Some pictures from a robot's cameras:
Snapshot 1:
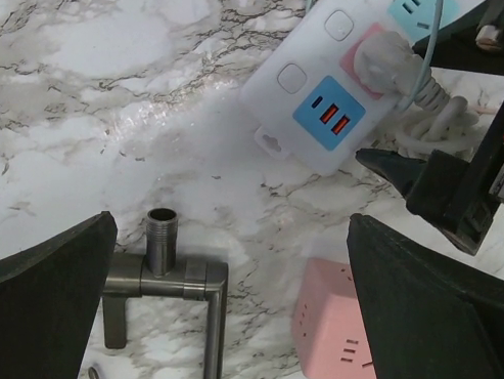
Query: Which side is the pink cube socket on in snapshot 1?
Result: right
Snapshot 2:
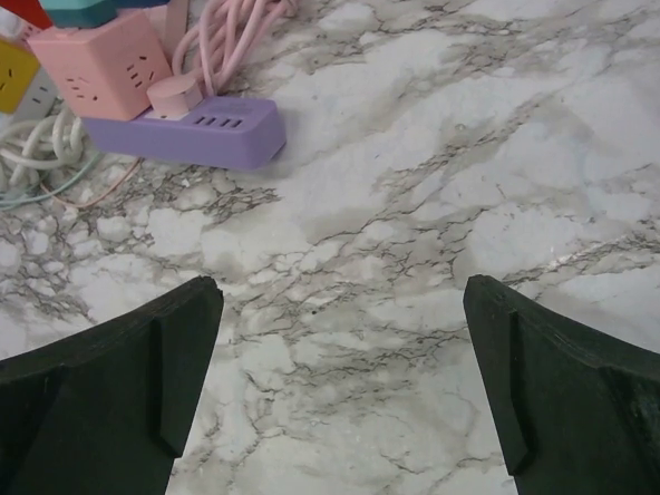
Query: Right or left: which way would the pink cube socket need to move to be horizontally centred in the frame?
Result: right
